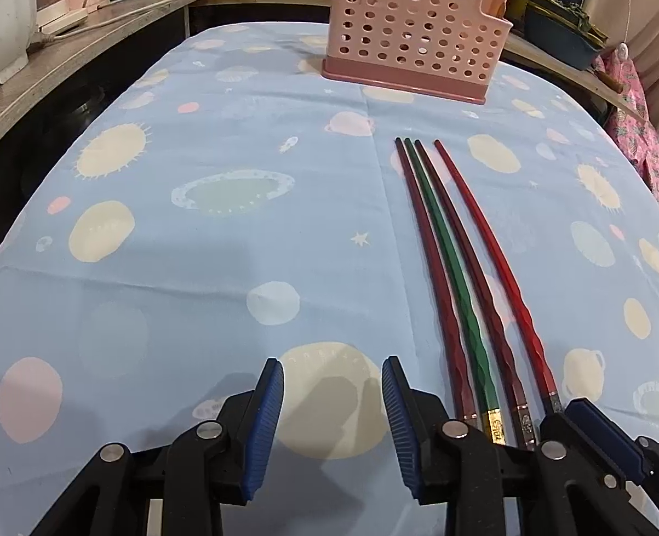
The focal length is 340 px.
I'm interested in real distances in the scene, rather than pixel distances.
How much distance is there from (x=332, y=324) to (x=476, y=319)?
72 mm

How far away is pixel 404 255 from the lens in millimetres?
179

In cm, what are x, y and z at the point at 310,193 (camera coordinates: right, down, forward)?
(-1.1, -4.5, 19.9)

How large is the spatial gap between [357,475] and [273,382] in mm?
54

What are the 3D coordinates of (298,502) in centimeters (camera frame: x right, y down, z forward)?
(-1.2, 8.9, 10.5)

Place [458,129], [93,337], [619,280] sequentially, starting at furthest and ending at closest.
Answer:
[458,129] → [619,280] → [93,337]

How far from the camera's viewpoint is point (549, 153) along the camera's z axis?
27.5cm

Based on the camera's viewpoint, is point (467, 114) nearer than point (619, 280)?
No

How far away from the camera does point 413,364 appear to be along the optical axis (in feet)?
0.471

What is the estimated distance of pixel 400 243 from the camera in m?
0.183

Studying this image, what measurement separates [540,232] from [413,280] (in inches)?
4.60

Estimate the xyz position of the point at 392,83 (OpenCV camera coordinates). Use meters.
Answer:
(0.064, -0.190, 0.305)

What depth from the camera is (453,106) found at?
0.296 meters

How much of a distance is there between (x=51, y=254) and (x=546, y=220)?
0.340m

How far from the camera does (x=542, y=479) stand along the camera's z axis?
5.3 centimetres

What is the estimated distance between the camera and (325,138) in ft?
0.769

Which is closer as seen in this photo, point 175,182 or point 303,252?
point 303,252

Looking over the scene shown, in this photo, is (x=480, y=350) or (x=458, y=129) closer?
(x=480, y=350)

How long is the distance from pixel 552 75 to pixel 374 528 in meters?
0.842

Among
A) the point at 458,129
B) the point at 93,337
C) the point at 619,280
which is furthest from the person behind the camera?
the point at 458,129

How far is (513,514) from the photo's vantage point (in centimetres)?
10.1

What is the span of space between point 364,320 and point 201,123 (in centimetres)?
20.0

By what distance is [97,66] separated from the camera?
355 millimetres
